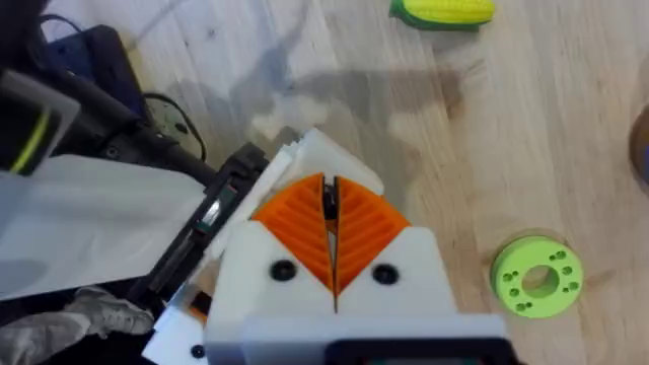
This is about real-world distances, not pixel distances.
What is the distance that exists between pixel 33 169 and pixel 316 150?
13.5cm

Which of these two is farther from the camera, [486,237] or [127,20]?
[486,237]

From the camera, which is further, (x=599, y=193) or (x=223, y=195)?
(x=599, y=193)

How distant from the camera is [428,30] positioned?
0.351m

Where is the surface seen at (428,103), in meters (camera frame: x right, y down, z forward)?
(0.098, -0.072, 0.366)

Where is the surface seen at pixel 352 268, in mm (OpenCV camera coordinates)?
(9, 37, 150)

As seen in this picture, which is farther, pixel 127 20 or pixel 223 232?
pixel 127 20

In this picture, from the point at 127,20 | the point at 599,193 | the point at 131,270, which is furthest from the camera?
the point at 599,193

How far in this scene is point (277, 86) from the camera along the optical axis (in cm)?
36.7

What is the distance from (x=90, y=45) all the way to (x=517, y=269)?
0.472 metres

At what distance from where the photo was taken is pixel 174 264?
19.9cm

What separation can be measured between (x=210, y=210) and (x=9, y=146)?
0.105 meters

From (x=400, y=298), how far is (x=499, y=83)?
0.306 metres

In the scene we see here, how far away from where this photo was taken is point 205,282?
0.231 m

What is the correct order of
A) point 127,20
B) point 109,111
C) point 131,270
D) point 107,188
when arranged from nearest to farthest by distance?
point 107,188
point 131,270
point 109,111
point 127,20

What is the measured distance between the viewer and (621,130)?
0.367m

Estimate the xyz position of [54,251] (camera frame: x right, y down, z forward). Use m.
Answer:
(-0.101, 0.028, 0.136)

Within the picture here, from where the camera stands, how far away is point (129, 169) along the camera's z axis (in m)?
0.156

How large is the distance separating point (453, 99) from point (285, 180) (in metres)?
0.229

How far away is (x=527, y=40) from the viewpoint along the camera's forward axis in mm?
351

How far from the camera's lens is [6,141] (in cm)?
8.8

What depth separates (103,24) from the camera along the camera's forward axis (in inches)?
13.74

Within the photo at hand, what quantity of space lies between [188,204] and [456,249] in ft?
1.012
